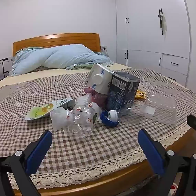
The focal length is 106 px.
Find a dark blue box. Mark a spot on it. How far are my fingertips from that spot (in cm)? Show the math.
Where the fingertips would meet: at (94, 128), depth ≈ 13.1 cm
Dark blue box: at (122, 90), depth ≈ 27.0 cm
Forward = object depth − fingertip depth = 27.0 − 13.1 = 13.9 cm
Right of the fingertips ≈ 7.2 cm
Down from the fingertips ≈ -6.2 cm
Distance = √(forward² + right² + down²) = √(13.9² + 7.2² + (-6.2)²) = 16.8 cm
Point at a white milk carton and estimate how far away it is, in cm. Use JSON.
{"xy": [99, 80], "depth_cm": 28.3}
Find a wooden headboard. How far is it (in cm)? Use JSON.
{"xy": [57, 40], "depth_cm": 167.6}
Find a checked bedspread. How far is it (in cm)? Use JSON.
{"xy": [10, 123], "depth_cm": 26.3}
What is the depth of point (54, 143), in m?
0.221
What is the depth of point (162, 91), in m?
0.541
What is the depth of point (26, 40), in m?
1.454
